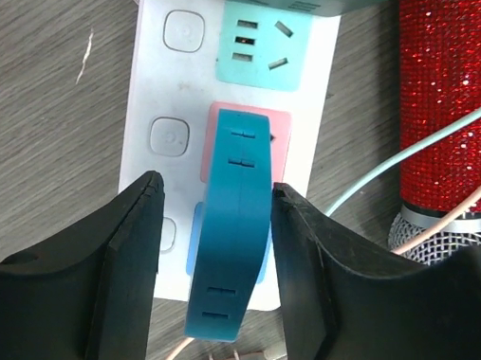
**Question:** From the camera's view, to catch the red glitter bar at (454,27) before it topples sideways into the blue plug adapter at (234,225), put the support on its right or left side?
**Answer:** left

**Question:** Is nudging the red glitter bar to the left in the camera frame the way to close the gap between it and the gripper?
**Answer:** yes

**Question:** Is it correct to say that the blue plug adapter sits farther from the camera than the red glitter bar?
**Answer:** no

**Question:** Would the camera flash's light be stronger by the time it reached the red glitter bar than at the blue plug adapter?
**Answer:** no

